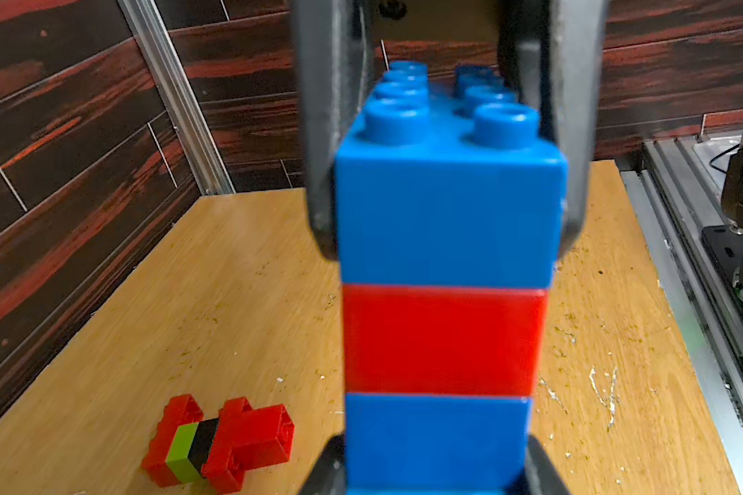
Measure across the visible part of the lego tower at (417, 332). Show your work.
True size ≈ 3.1 cm
Opposite edges: (343, 331), (541, 334)
Size in the image = √((541 - 343)² + (334 - 331)²) = 198 px
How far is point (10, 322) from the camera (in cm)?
51.2
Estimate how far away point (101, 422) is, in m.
0.464
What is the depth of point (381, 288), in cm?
6.9
